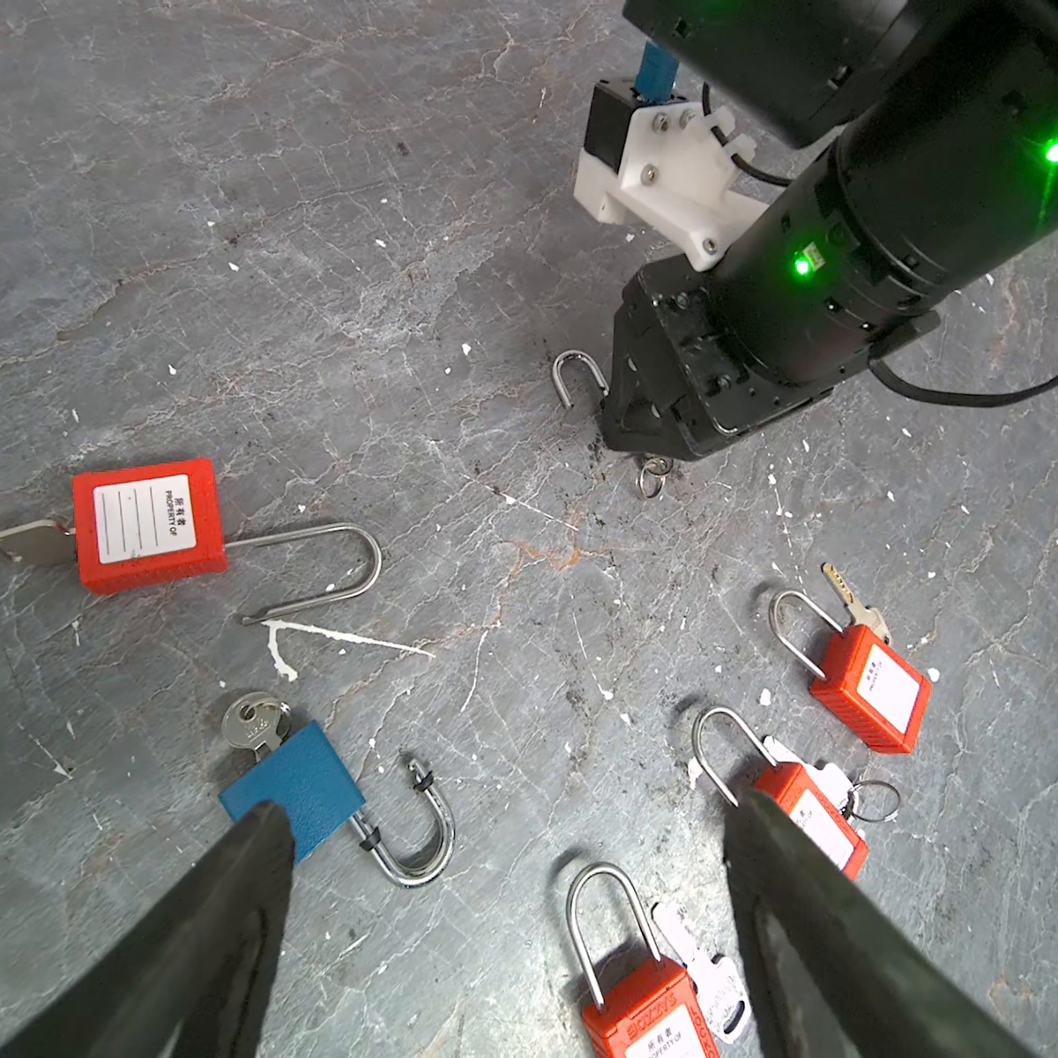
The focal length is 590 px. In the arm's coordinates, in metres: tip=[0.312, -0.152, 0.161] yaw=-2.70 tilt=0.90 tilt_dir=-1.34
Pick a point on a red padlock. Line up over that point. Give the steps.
Red padlock: at (645, 1019)
Going straight down, the gripper lands at: (403, 806)
Offset right in the image ≈ 0.087 m
Offset up in the image ≈ -0.064 m
Image right, in the arm's axes = (cos(yaw), sin(yaw)) = (cos(-2.70), sin(-2.70)) = (-0.904, -0.427)
Image up, in the arm's axes = (-sin(yaw), cos(yaw)) = (0.427, -0.904)
Move = offset right × image right + offset up × image up = 0.087 × (-0.904, -0.427) + (-0.064) × (0.427, -0.904) = (-0.106, 0.021) m
New position = tip + move = (0.312, -0.152) + (-0.106, 0.021) = (0.206, -0.131) m
Length of the move = √((-0.106)² + 0.021²) = 0.108 m
Lined up to begin with (within 0.02 m)? 0.108 ≥ 0.02, so no
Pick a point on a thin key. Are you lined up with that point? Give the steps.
Thin key: at (862, 611)
Going straight down, the gripper lands at: (403, 806)
Offset right in the image ≈ 0.241 m
Offset up in the image ≈ 0.085 m
Image right, in the arm's axes = (cos(yaw), sin(yaw)) = (cos(-2.70), sin(-2.70)) = (-0.904, -0.427)
Image up, in the arm's axes = (-sin(yaw), cos(yaw)) = (0.427, -0.904)
Move = offset right × image right + offset up × image up = 0.241 × (-0.904, -0.427) + 0.085 × (0.427, -0.904) = (-0.182, -0.180) m
New position = tip + move = (0.312, -0.152) + (-0.182, -0.180) = (0.130, -0.332) m
Length of the move = √((-0.182)² + (-0.180)²) = 0.256 m
Lined up (within 0.02 m)? 0.256 ≥ 0.02, so no
